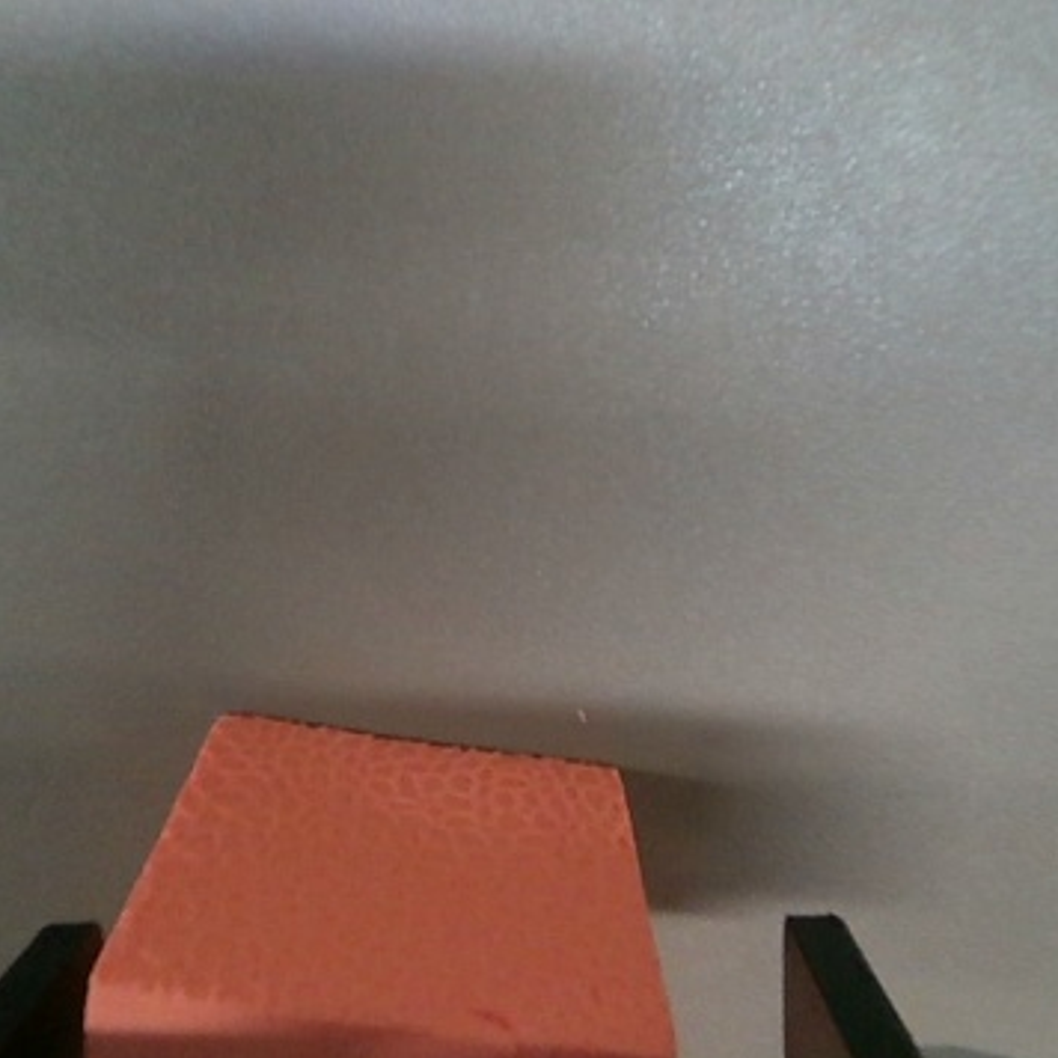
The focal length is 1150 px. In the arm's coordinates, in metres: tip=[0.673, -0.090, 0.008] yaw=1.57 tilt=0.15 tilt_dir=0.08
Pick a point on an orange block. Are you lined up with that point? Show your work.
Orange block: pixel (381, 1008)
Going straight down, the gripper lands at: (448, 943)
Offset right in the image ≈ -0.005 m
Offset up in the image ≈ 0.021 m (as if seen from straight overhead; perspective puts the point's pixel below the landing spot)
Image right, in the arm's axes = (cos(yaw), sin(yaw)) = (cos(1.57), sin(1.57)) = (0.001, 1.000)
Image up, in the arm's axes = (-sin(yaw), cos(yaw)) = (-1.000, 0.001)
Move = offset right · image right + offset up · image up = -0.005 · (0.001, 1.000) + 0.021 · (-1.000, 0.001) = (-0.021, -0.005) m
New position = tip + move = (0.673, -0.090) + (-0.021, -0.005) = (0.652, -0.095) m
Distance to move = √((-0.021)² + (-0.005)²) = 0.022 m
Lined up (within 0.02 m)? 0.022 ≥ 0.02, so no
